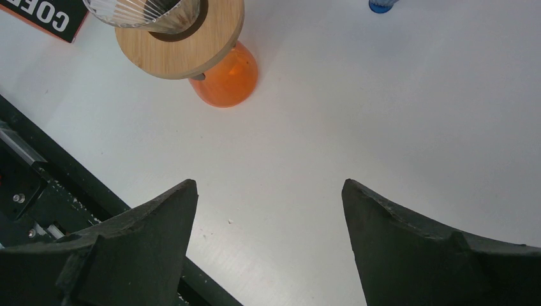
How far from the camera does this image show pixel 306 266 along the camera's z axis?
326 millimetres

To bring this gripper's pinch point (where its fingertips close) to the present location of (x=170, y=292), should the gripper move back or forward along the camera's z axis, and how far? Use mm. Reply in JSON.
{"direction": "back", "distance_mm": 40}

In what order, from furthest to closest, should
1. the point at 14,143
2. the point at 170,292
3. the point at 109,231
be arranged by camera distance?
the point at 14,143
the point at 170,292
the point at 109,231

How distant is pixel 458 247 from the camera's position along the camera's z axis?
2.42 inches

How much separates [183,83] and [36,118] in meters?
0.242

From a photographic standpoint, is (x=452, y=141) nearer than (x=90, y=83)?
Yes

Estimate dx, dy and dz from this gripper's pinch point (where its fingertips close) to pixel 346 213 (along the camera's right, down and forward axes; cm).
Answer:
(4.0, 1.5, -0.7)

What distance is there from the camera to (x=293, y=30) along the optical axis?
370 millimetres

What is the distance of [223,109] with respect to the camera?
0.370m

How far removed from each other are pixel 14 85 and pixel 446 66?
628 millimetres

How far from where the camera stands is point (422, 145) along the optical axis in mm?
324

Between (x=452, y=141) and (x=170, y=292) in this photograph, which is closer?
(x=170, y=292)

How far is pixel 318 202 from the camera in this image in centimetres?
33.4

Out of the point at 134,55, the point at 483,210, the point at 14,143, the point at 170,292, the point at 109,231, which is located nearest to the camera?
the point at 109,231

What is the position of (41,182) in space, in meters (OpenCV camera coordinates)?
(-0.329, 0.041, 0.387)

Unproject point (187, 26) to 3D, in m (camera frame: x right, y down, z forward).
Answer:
(-0.071, -0.105, 0.226)

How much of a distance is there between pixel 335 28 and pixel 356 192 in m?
0.303

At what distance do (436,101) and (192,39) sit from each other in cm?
28.5

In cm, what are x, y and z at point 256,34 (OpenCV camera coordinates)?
(-2.2, -16.4, 37.8)

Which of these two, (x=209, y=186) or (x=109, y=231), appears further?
(x=209, y=186)

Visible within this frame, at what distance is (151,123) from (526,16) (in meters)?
0.491

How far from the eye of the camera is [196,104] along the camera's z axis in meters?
0.377

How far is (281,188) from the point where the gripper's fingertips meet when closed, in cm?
19.6

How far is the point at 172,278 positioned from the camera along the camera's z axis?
0.111 metres

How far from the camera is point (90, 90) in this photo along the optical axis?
16.06 inches

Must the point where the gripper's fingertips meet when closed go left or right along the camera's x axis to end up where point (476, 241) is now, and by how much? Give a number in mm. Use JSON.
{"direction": "right", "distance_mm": 52}

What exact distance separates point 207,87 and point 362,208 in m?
0.262
